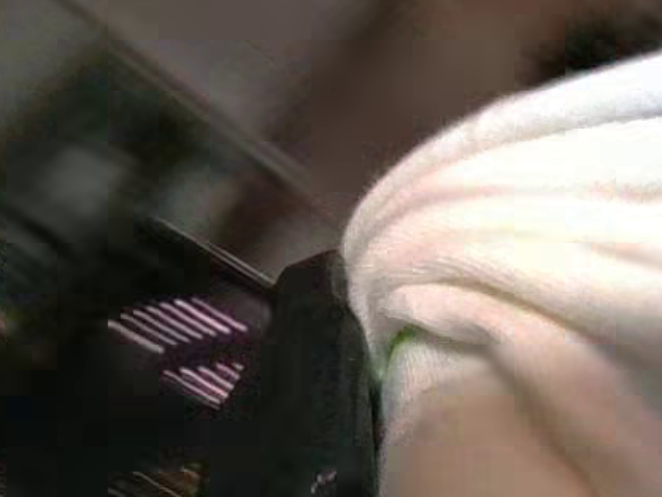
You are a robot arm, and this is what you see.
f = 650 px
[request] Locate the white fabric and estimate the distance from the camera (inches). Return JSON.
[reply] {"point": [597, 315], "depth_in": 2.4}
